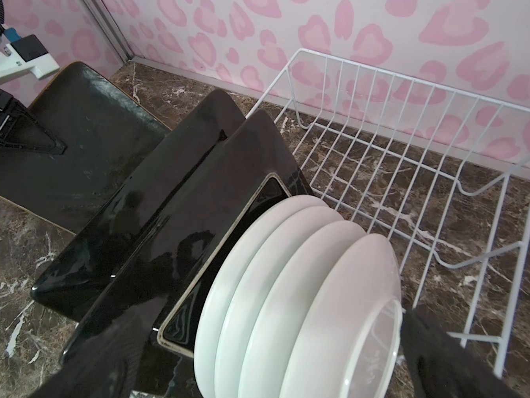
(1) Would the part of the dish rack at (410,154) be in the half of this photo touching the neighbouring image if the neighbour went on the left?
Solution: no
(2) If the robot turned its wrist camera as little as possible so that the dark-backed square plate at (79,274) just slipped out of view, would it turn left or right?
Solution: right
(3) Moving the dark-backed square plate at (79,274) away from the photo's centre by pulling: which side is the puller on, right or left?
Solution: left
